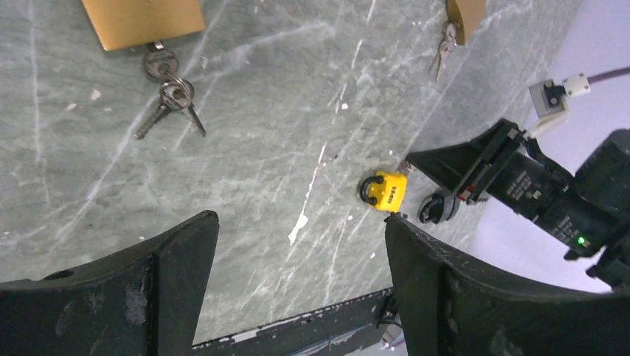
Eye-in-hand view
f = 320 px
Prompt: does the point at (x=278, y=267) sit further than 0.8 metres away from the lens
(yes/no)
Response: no

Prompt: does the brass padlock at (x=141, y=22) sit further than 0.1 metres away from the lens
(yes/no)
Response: yes

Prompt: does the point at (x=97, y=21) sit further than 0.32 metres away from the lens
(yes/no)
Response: no

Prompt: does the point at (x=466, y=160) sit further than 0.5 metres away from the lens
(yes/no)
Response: no

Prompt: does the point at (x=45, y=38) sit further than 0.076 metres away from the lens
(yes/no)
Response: yes

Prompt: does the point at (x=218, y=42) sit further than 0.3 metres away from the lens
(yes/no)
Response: no

